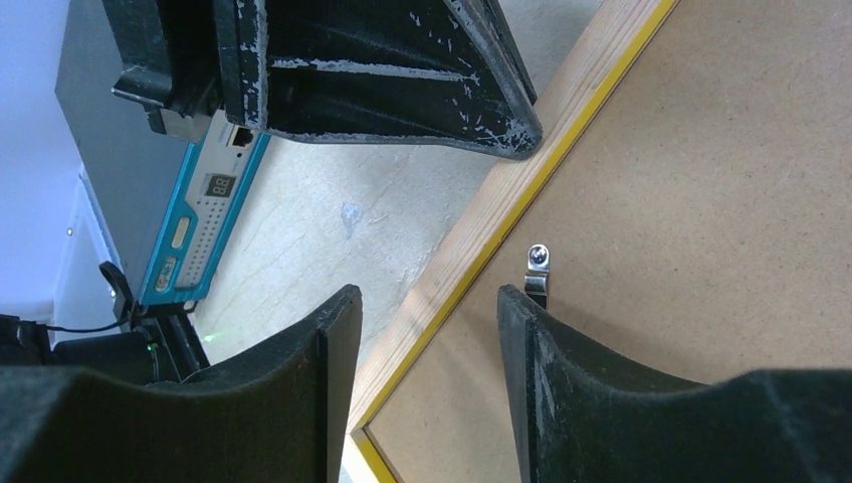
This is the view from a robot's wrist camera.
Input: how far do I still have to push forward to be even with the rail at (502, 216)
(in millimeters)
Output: 18 mm.
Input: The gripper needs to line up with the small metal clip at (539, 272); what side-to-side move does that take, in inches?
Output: 1.5 in right.
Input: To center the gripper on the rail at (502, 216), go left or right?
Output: Right.
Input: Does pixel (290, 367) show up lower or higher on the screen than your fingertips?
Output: Lower.
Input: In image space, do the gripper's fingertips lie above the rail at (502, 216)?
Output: No.
